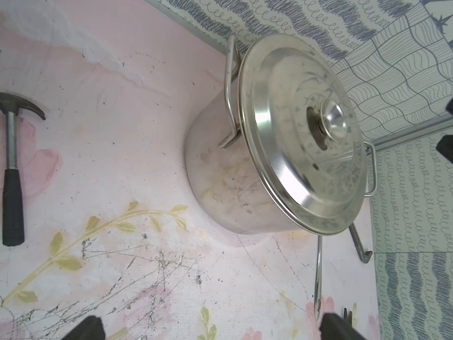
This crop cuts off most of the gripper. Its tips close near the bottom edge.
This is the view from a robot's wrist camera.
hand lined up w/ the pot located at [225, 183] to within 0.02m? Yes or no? no
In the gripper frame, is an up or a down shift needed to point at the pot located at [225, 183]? down
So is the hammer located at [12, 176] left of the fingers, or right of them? left
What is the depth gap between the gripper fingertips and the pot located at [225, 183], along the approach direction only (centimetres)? 22.5cm
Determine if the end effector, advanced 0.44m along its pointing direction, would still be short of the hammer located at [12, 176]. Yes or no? no
